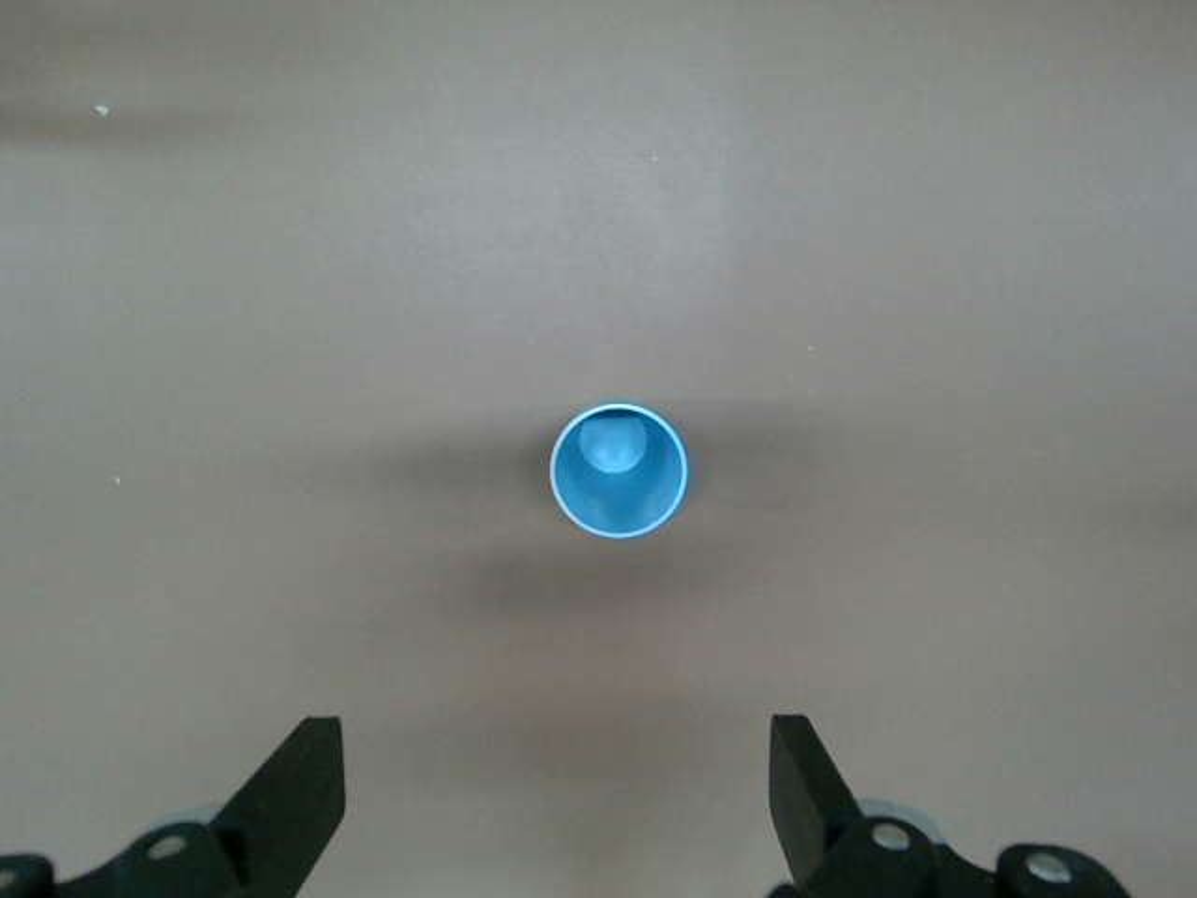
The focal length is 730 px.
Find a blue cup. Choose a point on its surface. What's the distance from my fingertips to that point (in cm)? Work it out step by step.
Where the fingertips would meet: pixel (558, 731), depth ≈ 16.4 cm
Blue cup: pixel (618, 466), depth ≈ 52.0 cm
Ahead = object depth − fingertip depth = 52.0 − 16.4 = 35.6 cm
Right of the fingertips ≈ 2.0 cm
Down from the fingertips ≈ -5.5 cm
Straight-line distance = √(ahead² + right² + down²) = √(35.6² + 2.0² + (-5.5)²) = 36.1 cm
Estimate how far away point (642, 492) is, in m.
0.49
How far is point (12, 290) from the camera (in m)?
0.48
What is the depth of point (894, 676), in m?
0.57
